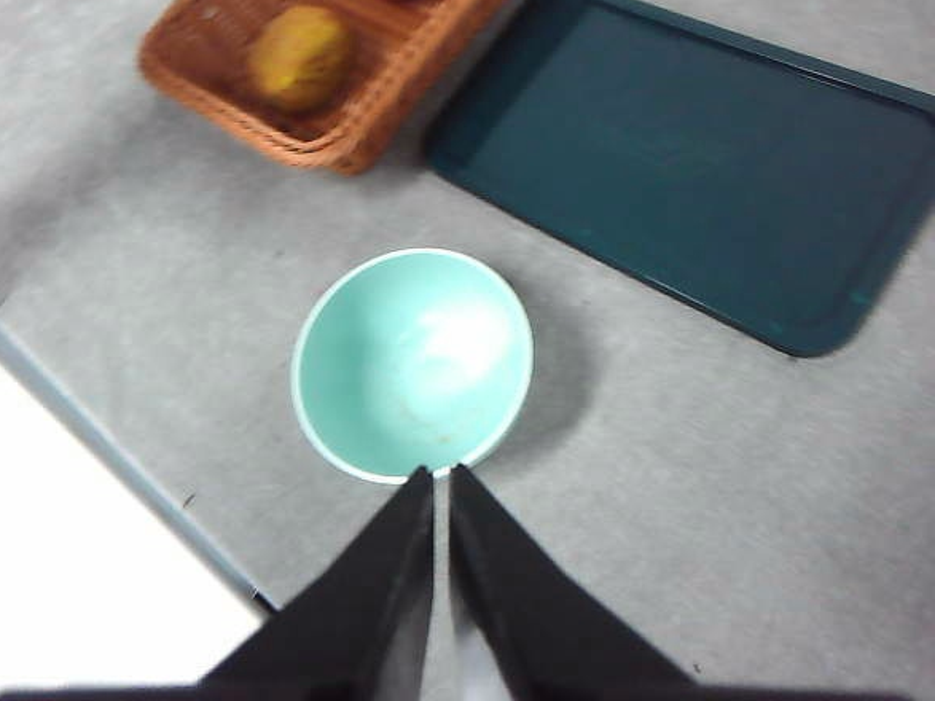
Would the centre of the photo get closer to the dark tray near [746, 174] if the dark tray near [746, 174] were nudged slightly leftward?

Yes

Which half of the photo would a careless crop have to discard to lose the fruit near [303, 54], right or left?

Left

